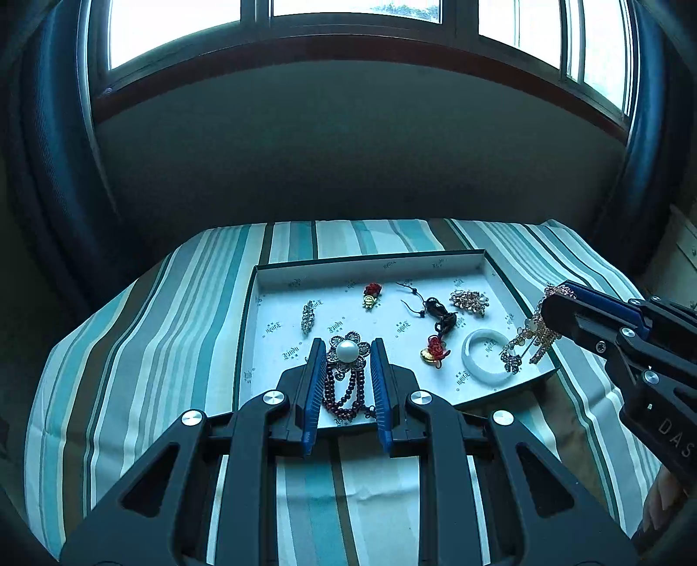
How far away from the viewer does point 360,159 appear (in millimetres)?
639

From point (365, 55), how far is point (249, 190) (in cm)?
46.0

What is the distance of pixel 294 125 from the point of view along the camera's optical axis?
0.557m

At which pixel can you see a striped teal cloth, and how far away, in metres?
[174, 331], 0.300 metres

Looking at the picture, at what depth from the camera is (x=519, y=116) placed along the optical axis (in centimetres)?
55.9

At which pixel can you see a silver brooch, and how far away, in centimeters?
[307, 317], 30.2 centimeters

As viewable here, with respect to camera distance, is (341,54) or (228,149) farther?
(228,149)

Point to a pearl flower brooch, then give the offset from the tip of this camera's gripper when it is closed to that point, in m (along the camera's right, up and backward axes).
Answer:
[348,350], offset (0.000, 0.004, 0.012)

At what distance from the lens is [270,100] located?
1.652ft

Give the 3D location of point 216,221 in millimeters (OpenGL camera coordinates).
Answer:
(-382, 177, -696)

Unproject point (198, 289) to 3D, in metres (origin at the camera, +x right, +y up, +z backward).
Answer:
(-0.233, -0.011, -0.371)

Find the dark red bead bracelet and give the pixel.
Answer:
(344,394)

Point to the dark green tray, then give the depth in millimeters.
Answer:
[501, 274], 327 millimeters

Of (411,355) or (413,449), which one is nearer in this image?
(413,449)

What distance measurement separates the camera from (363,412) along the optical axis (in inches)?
8.92

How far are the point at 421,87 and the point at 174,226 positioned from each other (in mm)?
790

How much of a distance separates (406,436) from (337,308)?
261 millimetres

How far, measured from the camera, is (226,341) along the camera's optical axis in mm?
290

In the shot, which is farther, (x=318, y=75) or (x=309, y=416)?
(x=318, y=75)

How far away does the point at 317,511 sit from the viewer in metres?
0.159

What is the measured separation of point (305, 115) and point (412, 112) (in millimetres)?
266

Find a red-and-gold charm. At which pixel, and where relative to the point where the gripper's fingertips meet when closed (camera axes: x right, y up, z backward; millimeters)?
[372,295], offset (30, 18, -204)

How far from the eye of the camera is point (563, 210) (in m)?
0.801
